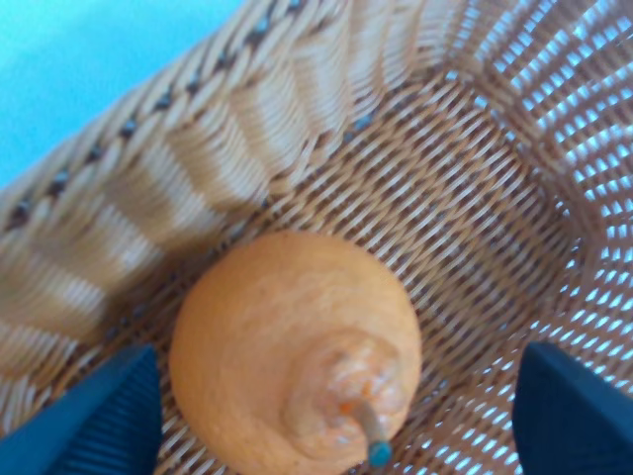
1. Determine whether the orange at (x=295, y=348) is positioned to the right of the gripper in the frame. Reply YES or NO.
NO
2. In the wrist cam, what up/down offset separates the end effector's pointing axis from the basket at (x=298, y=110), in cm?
3.9 centimetres up
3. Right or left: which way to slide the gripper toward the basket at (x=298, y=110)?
Left
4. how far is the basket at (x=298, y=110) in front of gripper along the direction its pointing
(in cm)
~9.5 centimetres
